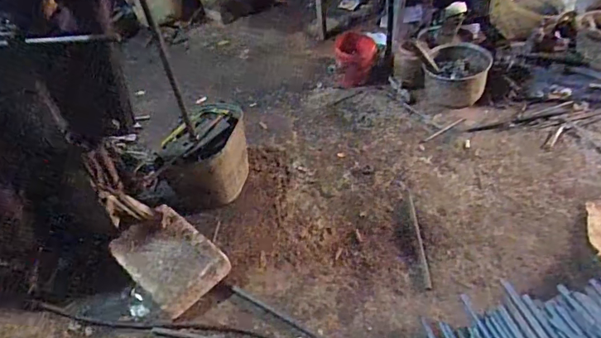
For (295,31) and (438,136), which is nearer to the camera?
(438,136)

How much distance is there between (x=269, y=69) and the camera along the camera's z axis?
2.046 m

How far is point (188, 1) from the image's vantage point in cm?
241.9

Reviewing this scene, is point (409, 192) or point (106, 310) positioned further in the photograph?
point (409, 192)

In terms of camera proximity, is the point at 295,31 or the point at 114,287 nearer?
the point at 114,287

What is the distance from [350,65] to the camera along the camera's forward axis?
1891mm

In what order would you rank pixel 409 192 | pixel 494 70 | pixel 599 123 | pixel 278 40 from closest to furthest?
pixel 409 192 < pixel 599 123 < pixel 494 70 < pixel 278 40

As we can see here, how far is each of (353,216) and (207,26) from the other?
147.0cm

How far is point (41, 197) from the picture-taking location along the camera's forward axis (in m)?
1.296

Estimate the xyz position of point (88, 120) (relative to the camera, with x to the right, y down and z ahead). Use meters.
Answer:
(-0.524, -0.120, 1.150)

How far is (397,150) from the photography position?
1573 millimetres

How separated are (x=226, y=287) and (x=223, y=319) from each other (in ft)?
0.304

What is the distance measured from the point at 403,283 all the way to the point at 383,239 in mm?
155

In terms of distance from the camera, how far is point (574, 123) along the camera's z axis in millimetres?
1578

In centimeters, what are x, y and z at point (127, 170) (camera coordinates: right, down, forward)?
(-52.0, 0.4, 139.0)

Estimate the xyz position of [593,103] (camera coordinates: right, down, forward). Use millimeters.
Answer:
(1026, -230, 1621)

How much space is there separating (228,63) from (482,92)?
1.086 metres

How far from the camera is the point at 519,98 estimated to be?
66.84 inches

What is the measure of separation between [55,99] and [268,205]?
2.112ft

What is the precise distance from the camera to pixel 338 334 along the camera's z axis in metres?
1.057

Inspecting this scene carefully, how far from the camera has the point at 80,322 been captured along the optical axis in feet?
3.862

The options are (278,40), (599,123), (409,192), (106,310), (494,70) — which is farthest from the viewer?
(278,40)

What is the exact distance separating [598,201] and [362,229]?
67.1 cm
